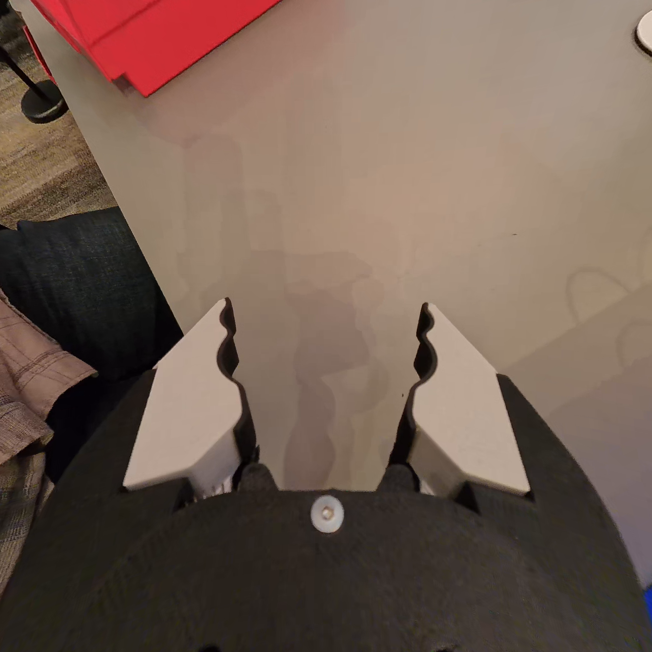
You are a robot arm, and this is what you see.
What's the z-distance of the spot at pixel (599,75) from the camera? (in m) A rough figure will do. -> 0.23m
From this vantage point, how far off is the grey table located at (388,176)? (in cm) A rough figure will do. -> 23cm
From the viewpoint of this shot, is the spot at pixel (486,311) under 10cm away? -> no
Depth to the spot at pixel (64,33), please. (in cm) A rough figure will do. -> 24cm
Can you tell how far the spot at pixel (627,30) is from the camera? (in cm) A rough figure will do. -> 24cm
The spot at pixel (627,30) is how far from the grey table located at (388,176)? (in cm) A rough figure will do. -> 25cm
